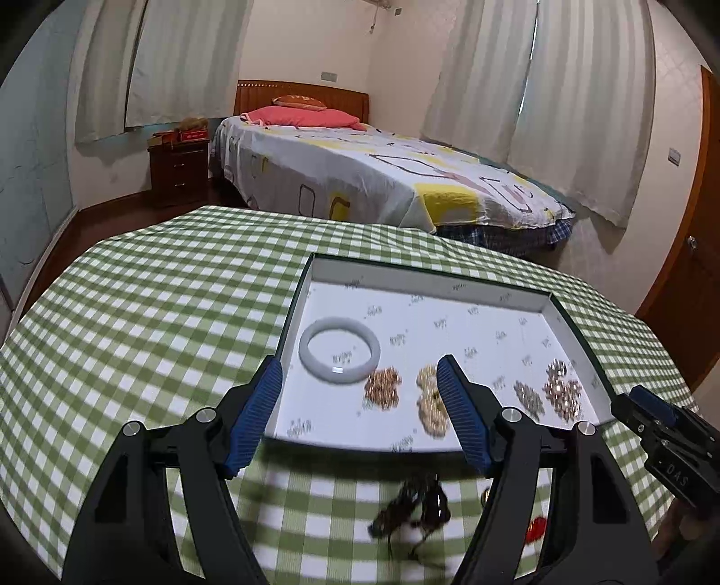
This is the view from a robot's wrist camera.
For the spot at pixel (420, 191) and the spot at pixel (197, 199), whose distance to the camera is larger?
the spot at pixel (197, 199)
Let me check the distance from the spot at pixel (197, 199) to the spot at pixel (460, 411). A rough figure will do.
216 cm
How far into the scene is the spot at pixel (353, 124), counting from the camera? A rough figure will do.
193 cm
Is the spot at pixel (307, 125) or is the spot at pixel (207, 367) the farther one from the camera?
the spot at pixel (307, 125)
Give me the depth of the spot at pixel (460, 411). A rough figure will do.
8 cm
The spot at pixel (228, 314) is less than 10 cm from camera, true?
no
